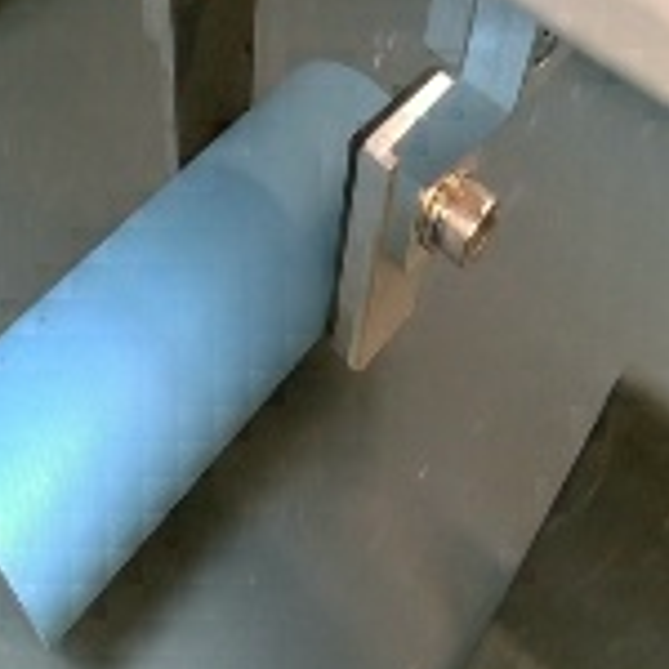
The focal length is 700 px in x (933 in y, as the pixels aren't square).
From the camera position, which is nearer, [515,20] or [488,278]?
[515,20]

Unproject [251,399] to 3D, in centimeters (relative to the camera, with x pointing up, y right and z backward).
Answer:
(-0.9, -1.6, -13.4)

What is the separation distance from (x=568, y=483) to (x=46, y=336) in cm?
9.2

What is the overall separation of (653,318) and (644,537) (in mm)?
70

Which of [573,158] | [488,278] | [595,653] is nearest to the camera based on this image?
[595,653]

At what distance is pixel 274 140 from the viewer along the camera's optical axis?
0.473ft

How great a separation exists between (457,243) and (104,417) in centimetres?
6.3

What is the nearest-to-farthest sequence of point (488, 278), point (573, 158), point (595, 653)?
point (595, 653), point (488, 278), point (573, 158)

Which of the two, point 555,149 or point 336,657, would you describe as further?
point 555,149

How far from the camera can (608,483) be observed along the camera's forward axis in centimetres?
12.4

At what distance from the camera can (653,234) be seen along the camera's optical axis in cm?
19.5

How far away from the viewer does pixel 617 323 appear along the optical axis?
179 millimetres

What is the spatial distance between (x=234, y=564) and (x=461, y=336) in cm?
6.9

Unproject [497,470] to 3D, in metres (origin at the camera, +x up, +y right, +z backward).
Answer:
(-0.022, 0.034, -0.156)

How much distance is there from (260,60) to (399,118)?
0.371 ft

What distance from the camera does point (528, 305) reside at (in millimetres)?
179

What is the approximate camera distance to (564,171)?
0.205 metres

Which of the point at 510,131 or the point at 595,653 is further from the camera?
the point at 510,131

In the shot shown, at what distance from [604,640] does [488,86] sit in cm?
7.2

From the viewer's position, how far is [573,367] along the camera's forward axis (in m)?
0.171

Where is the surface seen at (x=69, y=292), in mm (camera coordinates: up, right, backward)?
(6, -48, -121)

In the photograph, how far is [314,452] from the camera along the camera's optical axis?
0.504 ft

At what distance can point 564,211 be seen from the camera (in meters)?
0.196
